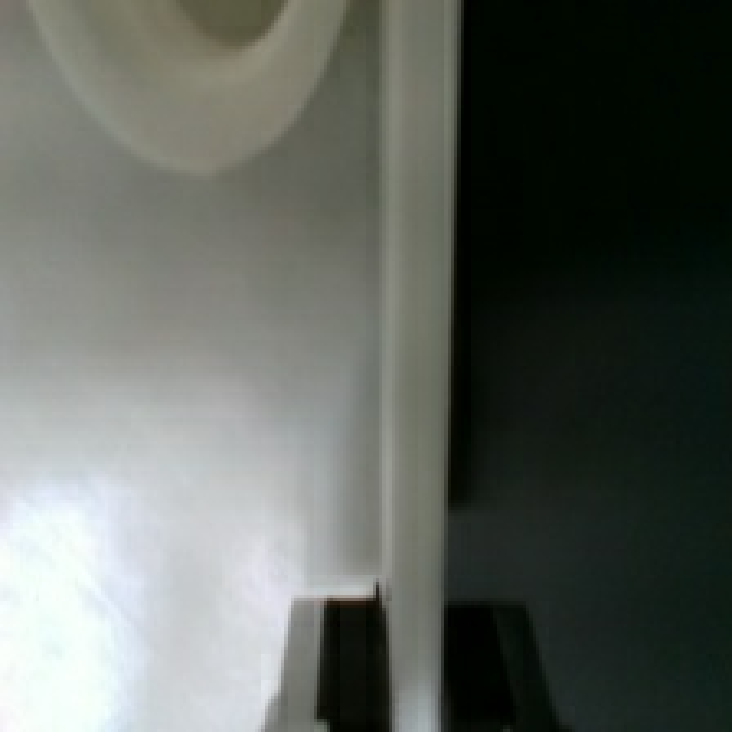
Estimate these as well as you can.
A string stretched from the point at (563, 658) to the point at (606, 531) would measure 0.8 inches.
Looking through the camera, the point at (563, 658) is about 4.6 inches away.
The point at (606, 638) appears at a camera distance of 4.6 inches.
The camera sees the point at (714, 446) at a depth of 4.3 inches.
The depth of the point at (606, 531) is 4.4 inches.
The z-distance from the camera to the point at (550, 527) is 4.4 inches.
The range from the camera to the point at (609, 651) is 4.6 inches.
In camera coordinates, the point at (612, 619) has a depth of 4.6 inches.
